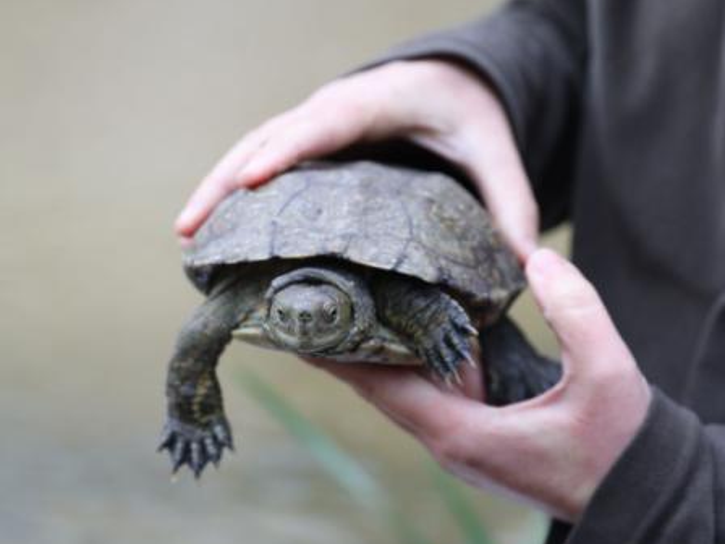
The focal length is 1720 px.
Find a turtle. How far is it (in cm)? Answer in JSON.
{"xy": [347, 287], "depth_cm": 70.6}
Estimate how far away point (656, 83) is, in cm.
74.9
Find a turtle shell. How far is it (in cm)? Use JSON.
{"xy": [363, 229], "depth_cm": 70.4}
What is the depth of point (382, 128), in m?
0.753
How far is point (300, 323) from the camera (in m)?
0.684
